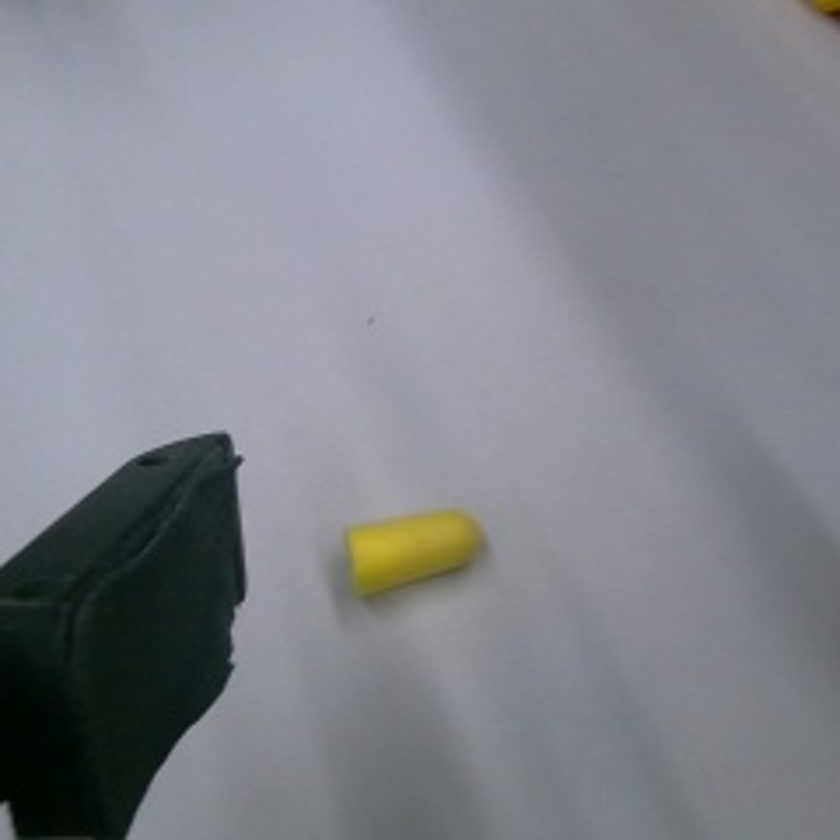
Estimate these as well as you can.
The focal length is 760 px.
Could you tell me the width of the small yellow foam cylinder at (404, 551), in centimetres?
Just about 1.1 centimetres.
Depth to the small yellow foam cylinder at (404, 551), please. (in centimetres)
Depth: 13.6 centimetres.
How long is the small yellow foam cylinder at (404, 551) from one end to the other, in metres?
I make the small yellow foam cylinder at (404, 551) about 0.024 metres.
